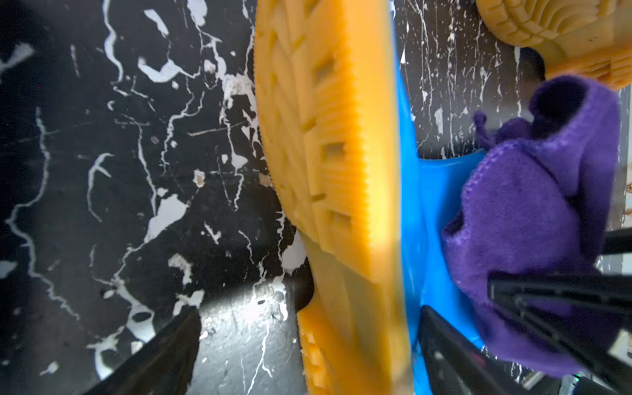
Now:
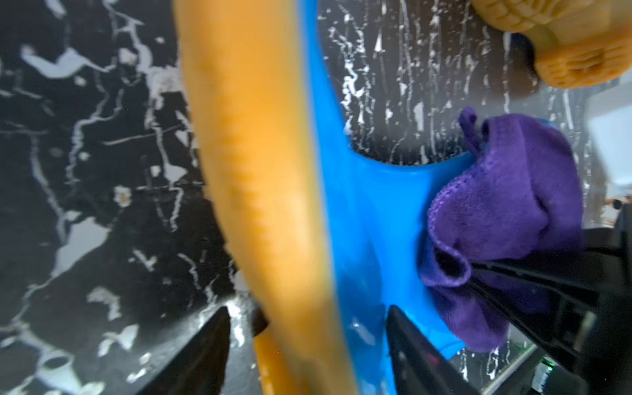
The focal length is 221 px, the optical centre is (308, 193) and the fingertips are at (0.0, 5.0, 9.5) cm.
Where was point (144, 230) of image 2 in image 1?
[214, 208]
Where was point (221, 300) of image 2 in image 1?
[270, 276]
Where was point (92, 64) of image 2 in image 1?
[184, 71]
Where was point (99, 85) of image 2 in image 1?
[188, 88]
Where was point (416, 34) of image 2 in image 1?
[435, 49]
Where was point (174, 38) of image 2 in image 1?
[244, 52]
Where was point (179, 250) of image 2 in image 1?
[239, 228]
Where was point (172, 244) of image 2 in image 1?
[234, 222]
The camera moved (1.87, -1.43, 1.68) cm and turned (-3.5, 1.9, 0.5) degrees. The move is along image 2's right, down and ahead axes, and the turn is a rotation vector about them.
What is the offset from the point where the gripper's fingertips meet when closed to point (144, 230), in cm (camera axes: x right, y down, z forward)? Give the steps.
Match in image 1: (214, 208)
Lens distortion: small
With the camera's turn undone = (214, 208) rotated by (3.5, -1.9, -0.5) degrees = (206, 195)
Disparity in x = 206 - 144 = 62 px
Pixels from centre = 206 - 308 = -102 px
Depth = (focal length * move right - pixels from centre * move ahead) / disparity = (221 * 1.87 - (-102) * 1.68) / 62 = (413.27 - (-171.36)) / 62 = 584.63 / 62 = 9.4 cm
Right of the camera = (x - centre x) * depth / focal length = (144 - 308) * 9.4 / 221 = -7.0 cm
Down from the camera = (y - centre y) * depth / focal length = (230 - 193) * 9.4 / 221 = 1.6 cm
Offset = (right, down, depth) - fingertips = (-7.0, 1.6, 9.4) - (0.0, 5.0, 9.5) = (-7.0, -3.4, -0.1) cm
Is that point where the fingertips would close? no
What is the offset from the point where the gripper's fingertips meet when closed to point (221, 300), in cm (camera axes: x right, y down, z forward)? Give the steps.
Match in image 1: (270, 276)
Lens distortion: small
With the camera's turn undone = (270, 276) rotated by (3.5, -1.9, -0.5) degrees = (264, 262)
Disparity in x = 264 - 221 = 43 px
Pixels from centre = 264 - 308 = -44 px
Depth = (focal length * move right - pixels from centre * move ahead) / disparity = (221 * 1.87 - (-44) * 1.68) / 43 = (413.27 - (-73.92)) / 43 = 487.19 / 43 = 11.3 cm
Right of the camera ≈ -4.5 cm
Down from the camera ≈ 5.1 cm
Offset = (right, down, depth) - fingertips = (-4.5, 5.1, 11.3) - (0.0, 5.0, 9.5) = (-4.5, 0.1, 1.8) cm
Is that point where the fingertips would close? no
